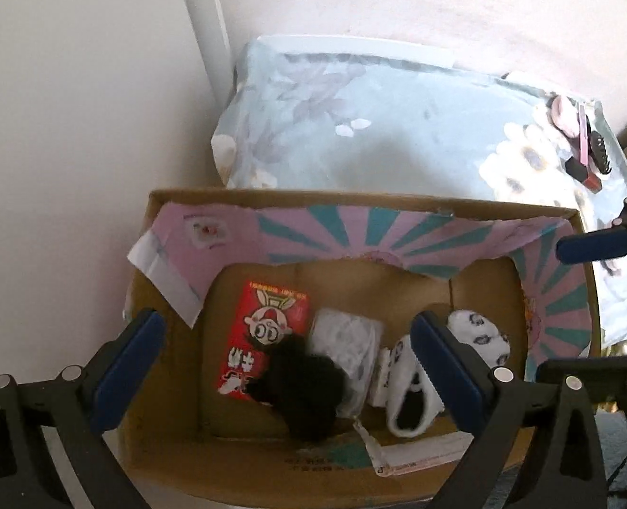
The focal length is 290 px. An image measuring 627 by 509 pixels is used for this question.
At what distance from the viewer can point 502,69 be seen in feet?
1.088

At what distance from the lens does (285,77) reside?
299 millimetres

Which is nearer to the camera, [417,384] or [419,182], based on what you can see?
[417,384]

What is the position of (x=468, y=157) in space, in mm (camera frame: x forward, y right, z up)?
(271, 169, 102)

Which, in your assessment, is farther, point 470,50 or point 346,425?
point 470,50

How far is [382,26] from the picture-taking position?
298 mm

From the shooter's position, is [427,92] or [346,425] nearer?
[346,425]

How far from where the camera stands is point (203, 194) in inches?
6.37

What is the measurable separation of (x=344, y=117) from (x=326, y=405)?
266 millimetres

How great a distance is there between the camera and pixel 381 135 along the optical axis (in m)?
0.272

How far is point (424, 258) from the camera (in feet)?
0.749

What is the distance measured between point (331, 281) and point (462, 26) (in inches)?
15.90

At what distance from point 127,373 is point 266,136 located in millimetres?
247

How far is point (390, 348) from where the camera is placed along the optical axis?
0.231 meters

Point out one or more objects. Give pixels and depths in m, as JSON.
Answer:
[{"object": "cloth", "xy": [384, 136], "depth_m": 0.272}]

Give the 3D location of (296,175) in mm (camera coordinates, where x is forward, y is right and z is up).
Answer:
(250, -14, 69)

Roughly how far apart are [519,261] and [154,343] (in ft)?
1.006

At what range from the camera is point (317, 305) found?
0.241 m
